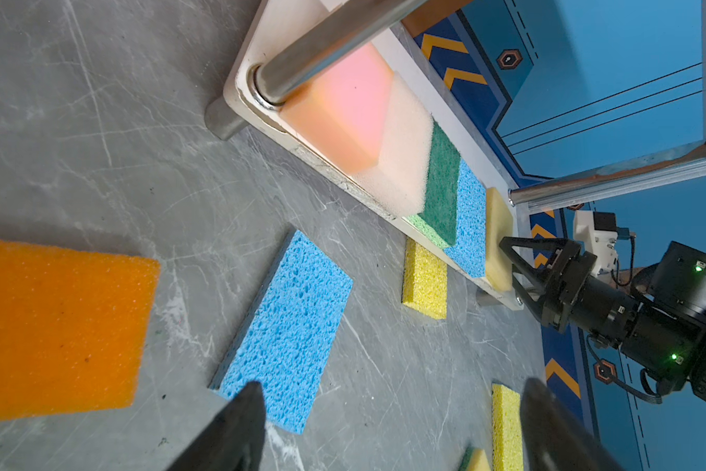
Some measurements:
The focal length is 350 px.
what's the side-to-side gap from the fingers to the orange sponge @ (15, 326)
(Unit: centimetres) 16.2 cm to the left
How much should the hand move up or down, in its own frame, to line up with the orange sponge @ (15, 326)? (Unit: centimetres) 2.6 cm down
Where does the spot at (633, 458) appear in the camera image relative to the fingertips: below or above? below
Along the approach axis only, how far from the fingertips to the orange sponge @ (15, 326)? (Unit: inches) 2.1 in
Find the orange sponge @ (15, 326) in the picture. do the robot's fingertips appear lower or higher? lower
